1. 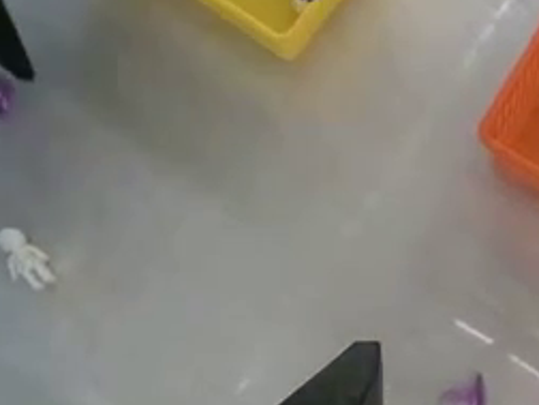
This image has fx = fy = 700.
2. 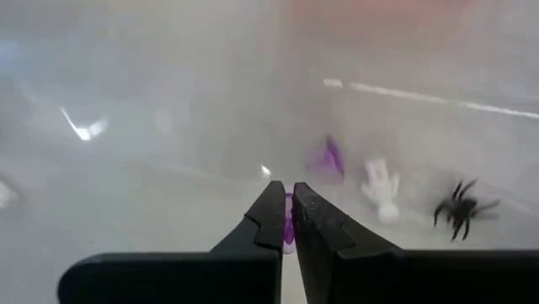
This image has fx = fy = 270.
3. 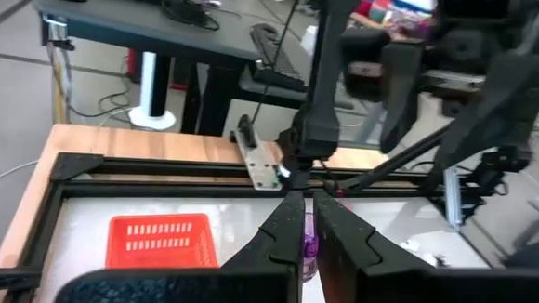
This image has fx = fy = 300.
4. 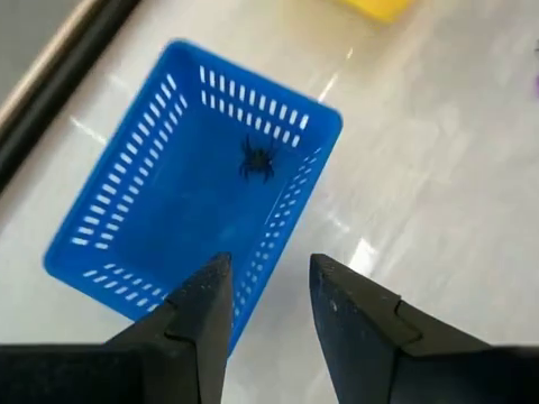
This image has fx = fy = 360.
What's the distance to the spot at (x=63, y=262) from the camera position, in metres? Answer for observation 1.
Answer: 0.381 m
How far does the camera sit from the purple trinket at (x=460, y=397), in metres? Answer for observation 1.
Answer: 0.335 m
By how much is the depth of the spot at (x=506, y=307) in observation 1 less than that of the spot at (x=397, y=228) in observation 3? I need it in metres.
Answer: 0.243 m
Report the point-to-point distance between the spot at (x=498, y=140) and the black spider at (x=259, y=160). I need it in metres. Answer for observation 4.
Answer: 0.172 m
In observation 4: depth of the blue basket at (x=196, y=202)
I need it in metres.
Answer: 0.251 m
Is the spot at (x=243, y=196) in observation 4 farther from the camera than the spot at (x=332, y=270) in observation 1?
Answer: No
